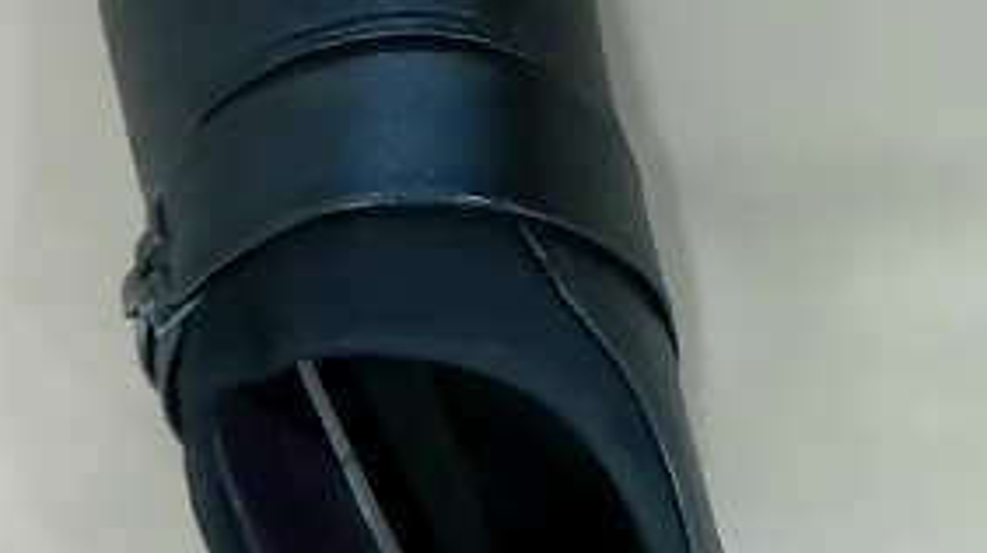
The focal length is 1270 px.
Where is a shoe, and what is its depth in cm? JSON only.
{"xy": [404, 323], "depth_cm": 14.4}
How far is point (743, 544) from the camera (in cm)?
26.7
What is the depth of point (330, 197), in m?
0.150
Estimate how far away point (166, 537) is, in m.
0.263
